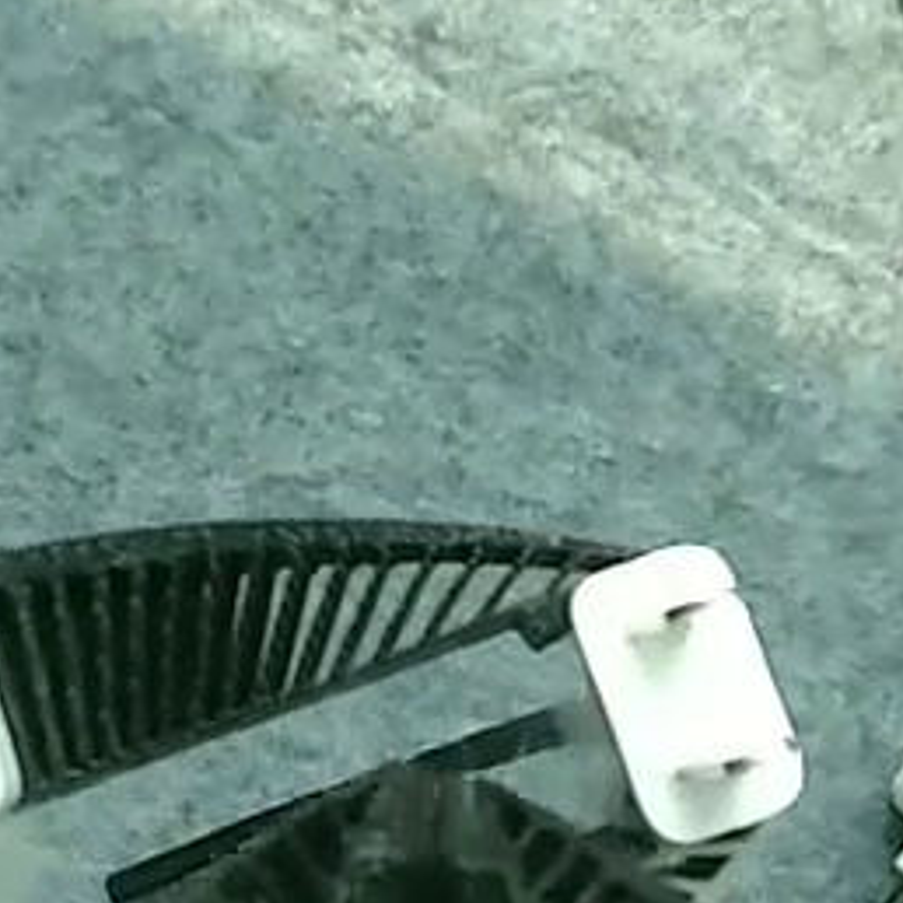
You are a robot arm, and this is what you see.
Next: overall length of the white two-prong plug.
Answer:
Estimated 0.026 meters.
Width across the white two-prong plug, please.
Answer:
That'd be about 0.016 meters.
